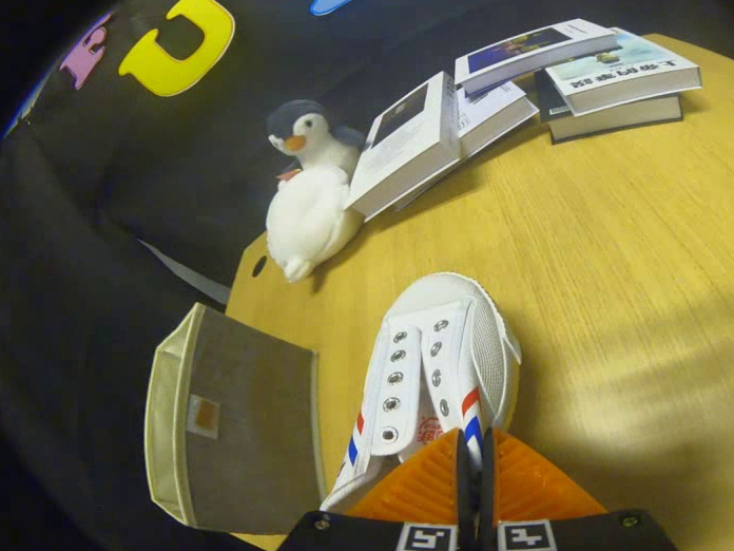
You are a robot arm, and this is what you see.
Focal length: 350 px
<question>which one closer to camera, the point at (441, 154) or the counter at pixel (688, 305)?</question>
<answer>counter at pixel (688, 305)</answer>
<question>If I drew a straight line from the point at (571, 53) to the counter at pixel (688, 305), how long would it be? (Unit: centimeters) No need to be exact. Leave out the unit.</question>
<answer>39</answer>
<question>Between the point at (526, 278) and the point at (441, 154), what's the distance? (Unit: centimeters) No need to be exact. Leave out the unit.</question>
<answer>18</answer>
